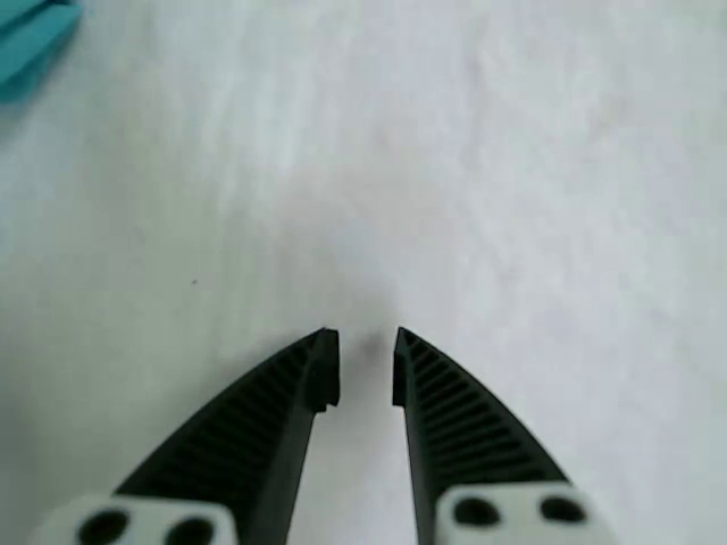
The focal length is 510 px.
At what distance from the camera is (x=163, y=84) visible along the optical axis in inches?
5.67

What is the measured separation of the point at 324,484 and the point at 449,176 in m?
0.094

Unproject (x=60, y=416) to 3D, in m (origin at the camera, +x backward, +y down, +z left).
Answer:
(-0.152, 0.042, 0.089)

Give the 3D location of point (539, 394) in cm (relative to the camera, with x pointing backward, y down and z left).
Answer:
(-14.0, 3.3, -4.8)

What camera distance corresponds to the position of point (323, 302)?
14.5 centimetres

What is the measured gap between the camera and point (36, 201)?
148 mm

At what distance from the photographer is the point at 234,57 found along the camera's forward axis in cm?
14.3

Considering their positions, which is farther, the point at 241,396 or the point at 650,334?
the point at 650,334

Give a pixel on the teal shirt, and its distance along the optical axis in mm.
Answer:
(28,39), 125 mm

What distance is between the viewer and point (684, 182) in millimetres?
135

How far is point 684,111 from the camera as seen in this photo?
13.4cm

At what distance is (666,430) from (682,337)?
0.083ft

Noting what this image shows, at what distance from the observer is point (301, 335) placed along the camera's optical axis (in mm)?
146

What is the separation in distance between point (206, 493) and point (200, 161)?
0.094 meters

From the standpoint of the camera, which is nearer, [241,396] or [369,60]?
[241,396]

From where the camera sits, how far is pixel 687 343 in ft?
0.447
